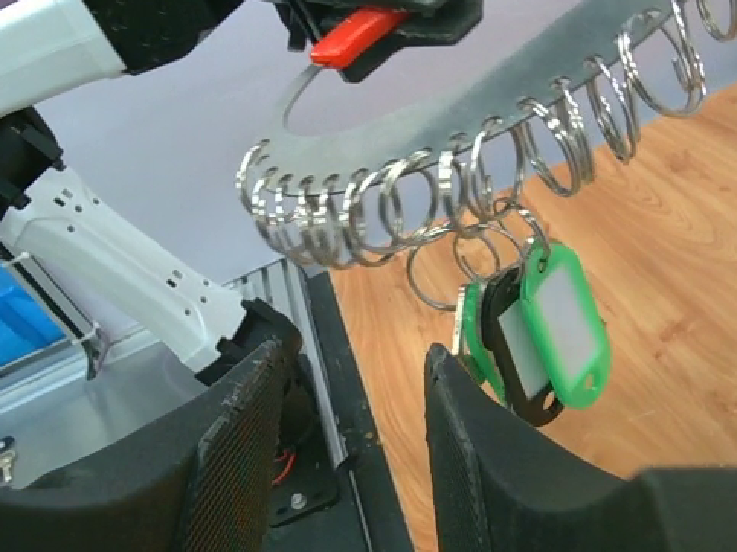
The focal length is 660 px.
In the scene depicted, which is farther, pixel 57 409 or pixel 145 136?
pixel 57 409

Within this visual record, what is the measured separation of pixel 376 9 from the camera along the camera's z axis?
19.7cm

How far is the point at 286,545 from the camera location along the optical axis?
0.562 meters

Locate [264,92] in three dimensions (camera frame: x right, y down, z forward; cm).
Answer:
(-12.2, -21.6, 77.2)

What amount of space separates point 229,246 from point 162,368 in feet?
0.590

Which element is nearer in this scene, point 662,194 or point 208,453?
point 208,453

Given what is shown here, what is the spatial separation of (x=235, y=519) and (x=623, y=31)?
0.384ft

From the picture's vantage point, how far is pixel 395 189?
144mm

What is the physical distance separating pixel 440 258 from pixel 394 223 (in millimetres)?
642

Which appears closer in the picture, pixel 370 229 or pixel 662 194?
pixel 370 229

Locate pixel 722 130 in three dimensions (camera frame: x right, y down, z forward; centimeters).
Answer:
(42.3, -17.4, 77.0)

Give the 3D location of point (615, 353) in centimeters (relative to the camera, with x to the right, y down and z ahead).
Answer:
(22.3, 6.9, 58.7)

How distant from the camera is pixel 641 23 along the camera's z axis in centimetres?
13.1

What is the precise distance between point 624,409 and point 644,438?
0.032 m

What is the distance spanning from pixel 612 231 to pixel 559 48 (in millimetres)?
612

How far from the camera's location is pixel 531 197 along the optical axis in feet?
2.659

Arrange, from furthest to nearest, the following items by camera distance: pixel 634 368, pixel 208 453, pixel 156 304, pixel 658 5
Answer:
pixel 634 368, pixel 156 304, pixel 658 5, pixel 208 453

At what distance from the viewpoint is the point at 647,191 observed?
738 millimetres

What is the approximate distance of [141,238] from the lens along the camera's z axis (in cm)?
53.6

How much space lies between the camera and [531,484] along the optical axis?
0.236 ft

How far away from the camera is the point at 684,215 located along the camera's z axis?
0.685 meters

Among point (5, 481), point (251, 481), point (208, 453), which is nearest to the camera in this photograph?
point (208, 453)

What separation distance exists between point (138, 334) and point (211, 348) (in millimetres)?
409
